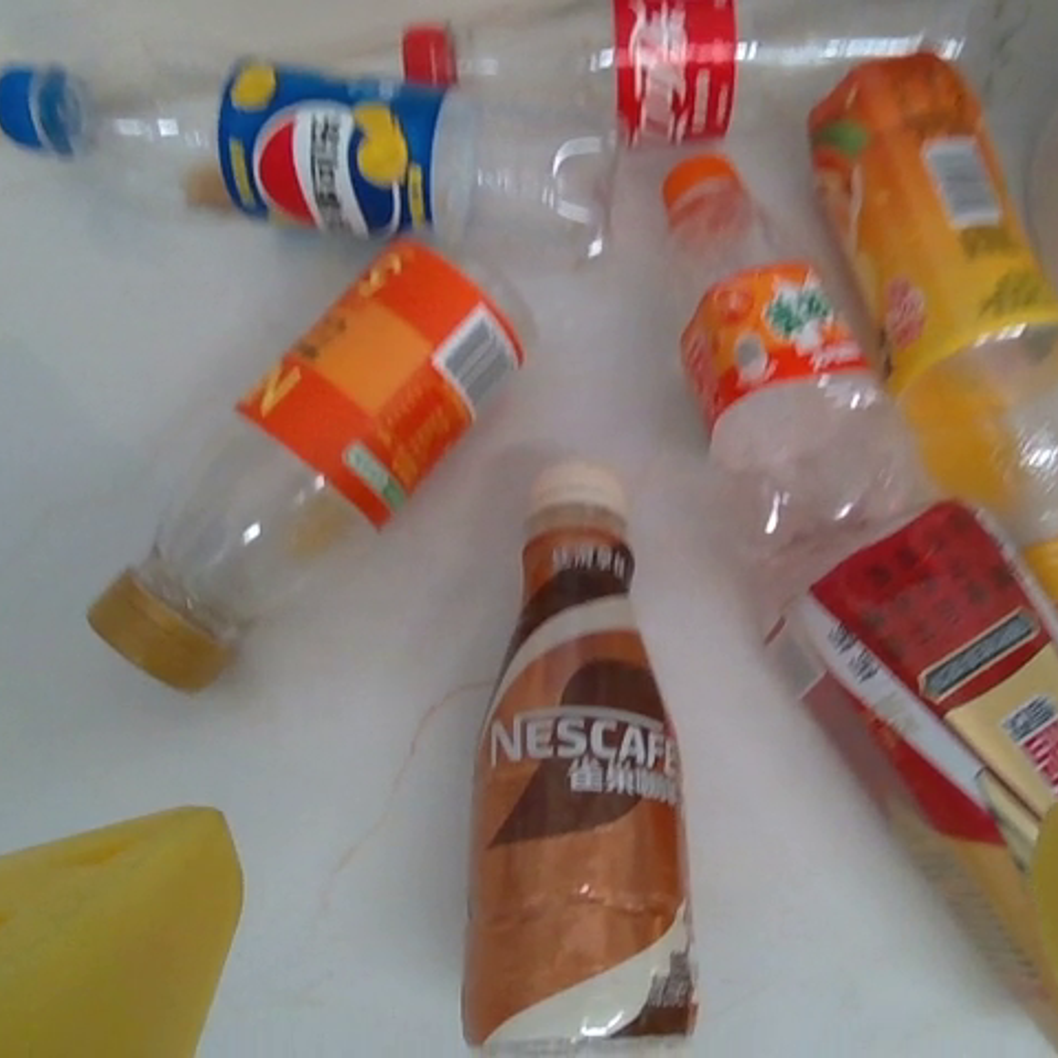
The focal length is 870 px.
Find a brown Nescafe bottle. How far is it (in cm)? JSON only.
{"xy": [578, 902], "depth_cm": 19.9}
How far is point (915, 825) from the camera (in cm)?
22.9
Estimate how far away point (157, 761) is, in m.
0.266
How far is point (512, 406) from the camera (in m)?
0.317
